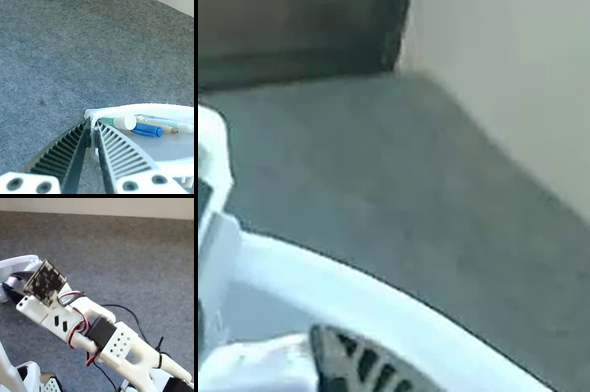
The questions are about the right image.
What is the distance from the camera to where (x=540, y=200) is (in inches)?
25.17

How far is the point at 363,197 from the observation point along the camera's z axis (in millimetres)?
601

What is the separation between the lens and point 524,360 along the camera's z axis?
0.51 m

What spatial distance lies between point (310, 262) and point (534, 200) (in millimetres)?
436

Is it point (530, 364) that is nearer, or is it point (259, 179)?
point (530, 364)

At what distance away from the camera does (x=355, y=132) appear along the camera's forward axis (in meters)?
0.67

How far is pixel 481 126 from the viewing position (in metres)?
0.70

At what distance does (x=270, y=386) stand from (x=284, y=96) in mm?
591

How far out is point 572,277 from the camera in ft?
1.89

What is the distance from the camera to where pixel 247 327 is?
0.23 m

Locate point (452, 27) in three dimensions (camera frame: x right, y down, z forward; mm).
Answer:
(45, -129, 704)

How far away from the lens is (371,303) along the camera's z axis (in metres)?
0.21

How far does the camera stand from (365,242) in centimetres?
56.0

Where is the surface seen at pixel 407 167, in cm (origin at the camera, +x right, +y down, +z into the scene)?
(1.0, -2.0, 64.2)

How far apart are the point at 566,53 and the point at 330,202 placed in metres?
0.18

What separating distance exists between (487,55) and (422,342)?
1.613 feet

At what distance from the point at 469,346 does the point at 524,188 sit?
449 millimetres

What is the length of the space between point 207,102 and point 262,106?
0.133ft

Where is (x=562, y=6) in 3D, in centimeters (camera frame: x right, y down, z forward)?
(10.9, -12.3, 60.6)
